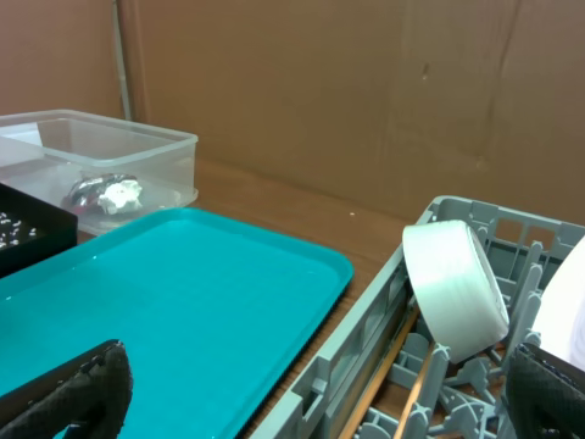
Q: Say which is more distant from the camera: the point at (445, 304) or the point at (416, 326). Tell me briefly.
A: That's the point at (416, 326).
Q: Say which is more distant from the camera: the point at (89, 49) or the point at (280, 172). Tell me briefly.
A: That's the point at (89, 49).
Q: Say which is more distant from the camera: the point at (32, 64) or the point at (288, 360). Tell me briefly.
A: That's the point at (32, 64).
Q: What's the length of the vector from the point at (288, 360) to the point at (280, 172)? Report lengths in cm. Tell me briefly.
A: Roughly 48.7 cm.
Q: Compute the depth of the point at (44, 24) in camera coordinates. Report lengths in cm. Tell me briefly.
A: 82.3 cm from the camera.
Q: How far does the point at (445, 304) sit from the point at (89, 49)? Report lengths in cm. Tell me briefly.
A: It comes to 95.9 cm.
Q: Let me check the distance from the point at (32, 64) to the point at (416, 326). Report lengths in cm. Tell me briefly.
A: 89.1 cm or so.
